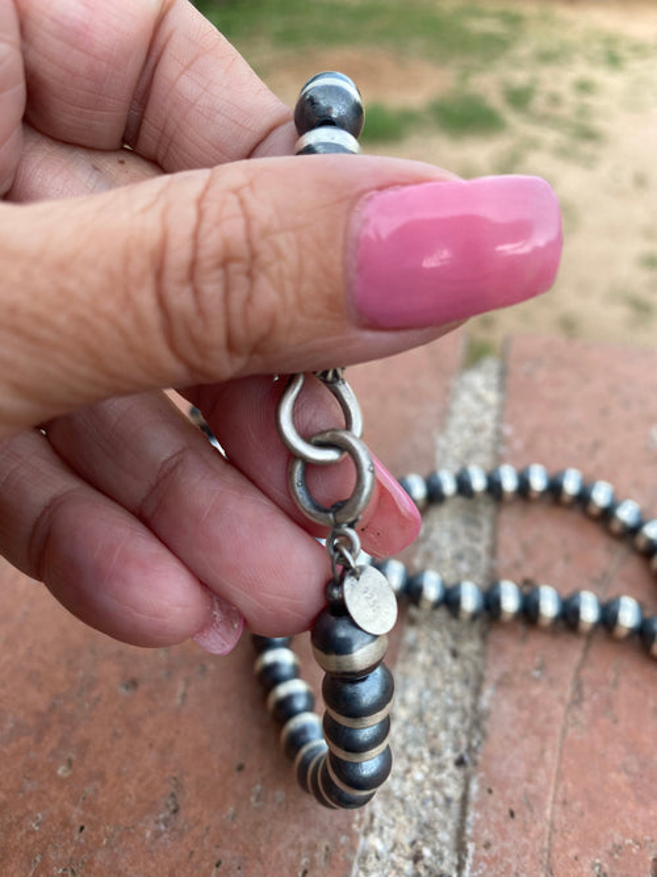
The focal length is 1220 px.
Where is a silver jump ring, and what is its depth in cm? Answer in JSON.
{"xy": [358, 493], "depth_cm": 13.1}
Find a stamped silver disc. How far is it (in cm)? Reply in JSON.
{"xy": [369, 600], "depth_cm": 13.1}
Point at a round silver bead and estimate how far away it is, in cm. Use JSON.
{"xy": [330, 104], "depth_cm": 13.7}
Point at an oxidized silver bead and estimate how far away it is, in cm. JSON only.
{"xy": [346, 646], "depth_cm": 12.8}
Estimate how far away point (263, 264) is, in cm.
11.6
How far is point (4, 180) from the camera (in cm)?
15.1
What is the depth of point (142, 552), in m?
0.137
